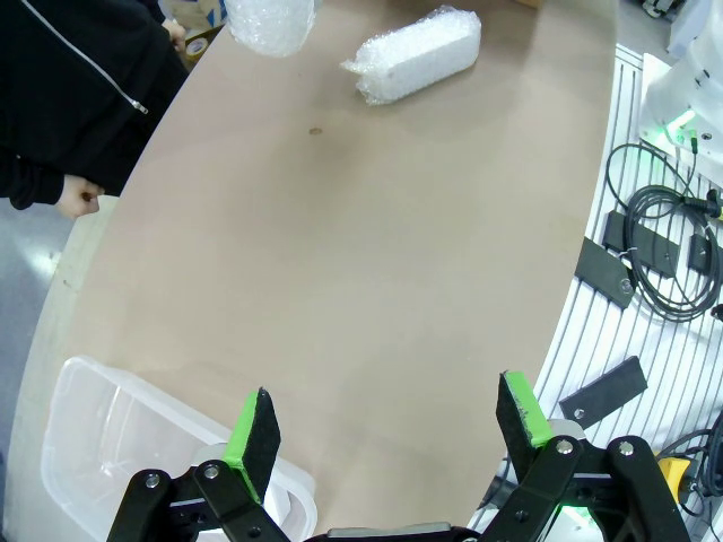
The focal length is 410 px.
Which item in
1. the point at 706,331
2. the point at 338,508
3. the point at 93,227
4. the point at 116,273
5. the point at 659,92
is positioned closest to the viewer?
the point at 338,508

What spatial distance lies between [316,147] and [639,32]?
187.0cm

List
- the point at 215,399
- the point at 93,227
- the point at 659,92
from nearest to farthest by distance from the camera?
the point at 215,399 → the point at 659,92 → the point at 93,227

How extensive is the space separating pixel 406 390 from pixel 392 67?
1.186 ft

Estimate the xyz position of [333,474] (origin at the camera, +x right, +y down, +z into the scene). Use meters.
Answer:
(-0.030, 0.225, 0.424)

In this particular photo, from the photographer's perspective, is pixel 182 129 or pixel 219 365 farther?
pixel 182 129

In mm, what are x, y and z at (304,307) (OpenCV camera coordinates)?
(-64, 36, 460)

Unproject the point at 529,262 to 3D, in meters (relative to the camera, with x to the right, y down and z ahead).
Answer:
(0.194, -0.015, 0.444)

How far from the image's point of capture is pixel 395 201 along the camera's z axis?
1.546 ft

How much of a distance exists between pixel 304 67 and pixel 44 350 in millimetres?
1762

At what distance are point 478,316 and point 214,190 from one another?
0.36 meters

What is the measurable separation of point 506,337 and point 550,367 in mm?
187

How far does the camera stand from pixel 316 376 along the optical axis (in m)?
0.45

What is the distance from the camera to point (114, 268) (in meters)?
0.49

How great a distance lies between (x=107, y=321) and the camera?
19.00 inches

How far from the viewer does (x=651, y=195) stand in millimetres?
572

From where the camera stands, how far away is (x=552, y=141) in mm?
465

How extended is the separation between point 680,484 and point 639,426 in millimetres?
130

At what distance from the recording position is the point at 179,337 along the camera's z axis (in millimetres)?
469

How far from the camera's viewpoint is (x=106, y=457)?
17.64 inches

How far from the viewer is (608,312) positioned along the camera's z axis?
21.99 inches

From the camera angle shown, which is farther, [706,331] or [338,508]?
[706,331]

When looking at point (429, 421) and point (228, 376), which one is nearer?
point (429, 421)
